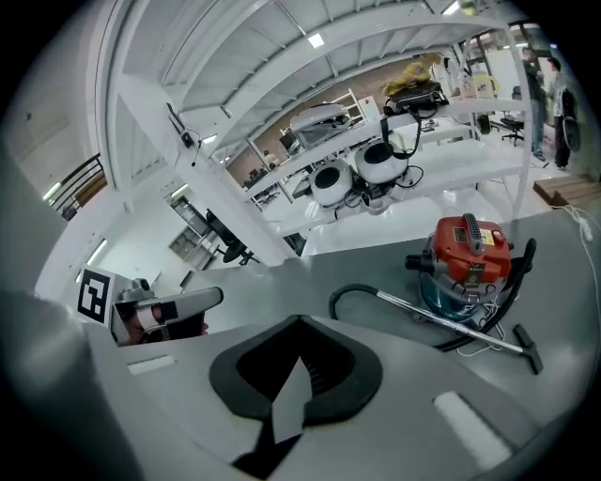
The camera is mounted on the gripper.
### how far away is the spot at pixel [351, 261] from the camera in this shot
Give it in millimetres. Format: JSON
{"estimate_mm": 975}

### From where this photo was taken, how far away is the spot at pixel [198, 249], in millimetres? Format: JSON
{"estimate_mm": 3461}

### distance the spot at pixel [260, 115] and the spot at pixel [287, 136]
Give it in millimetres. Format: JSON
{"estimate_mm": 5060}

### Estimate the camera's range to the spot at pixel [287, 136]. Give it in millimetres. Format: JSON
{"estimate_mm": 4740}

